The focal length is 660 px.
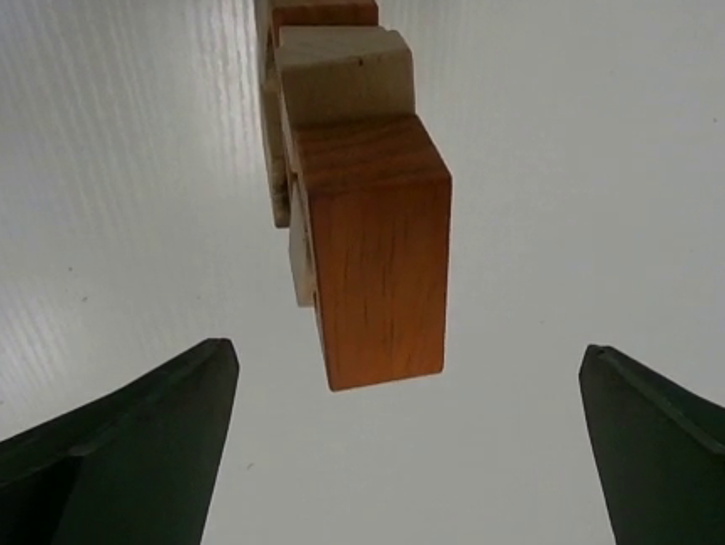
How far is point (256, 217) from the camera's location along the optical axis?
0.306 meters

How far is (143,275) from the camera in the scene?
316mm

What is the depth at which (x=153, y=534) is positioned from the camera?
105 mm

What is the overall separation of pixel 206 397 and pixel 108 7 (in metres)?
0.171

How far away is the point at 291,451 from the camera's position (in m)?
0.422

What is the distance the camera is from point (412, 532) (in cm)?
51.6

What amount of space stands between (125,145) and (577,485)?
42.7cm

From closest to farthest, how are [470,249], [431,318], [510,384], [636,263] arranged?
[431,318] → [470,249] → [636,263] → [510,384]

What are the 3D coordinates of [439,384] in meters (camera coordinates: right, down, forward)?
(0.048, 0.069, 0.407)

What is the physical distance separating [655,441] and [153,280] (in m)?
0.262

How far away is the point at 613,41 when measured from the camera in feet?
0.915

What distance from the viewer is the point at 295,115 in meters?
0.149

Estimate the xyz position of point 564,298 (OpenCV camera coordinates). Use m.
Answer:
(0.118, 0.015, 0.378)

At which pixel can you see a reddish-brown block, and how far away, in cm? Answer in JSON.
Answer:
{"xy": [379, 253], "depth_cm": 14.2}

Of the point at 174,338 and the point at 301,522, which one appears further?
the point at 301,522

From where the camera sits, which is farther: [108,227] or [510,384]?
[510,384]

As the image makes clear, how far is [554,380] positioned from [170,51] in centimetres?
30.5

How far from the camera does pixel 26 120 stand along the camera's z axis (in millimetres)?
260
